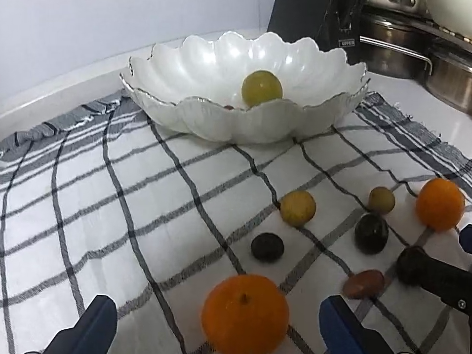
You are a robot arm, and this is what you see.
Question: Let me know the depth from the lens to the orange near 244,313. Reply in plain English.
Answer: The camera sees the orange near 244,313 at a depth of 13.8 cm.

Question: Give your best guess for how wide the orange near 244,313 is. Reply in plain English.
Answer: The width across the orange near 244,313 works out to 4.4 cm.

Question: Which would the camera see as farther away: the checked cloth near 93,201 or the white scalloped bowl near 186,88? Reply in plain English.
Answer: In this photo, of the checked cloth near 93,201 and the white scalloped bowl near 186,88, the more distant one is the white scalloped bowl.

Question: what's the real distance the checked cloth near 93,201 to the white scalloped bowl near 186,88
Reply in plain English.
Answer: Going straight from the checked cloth near 93,201 to the white scalloped bowl near 186,88 covers 21.9 cm.

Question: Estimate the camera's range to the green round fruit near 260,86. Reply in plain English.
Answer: Along the camera's viewing axis, the green round fruit near 260,86 is 30.8 cm out.

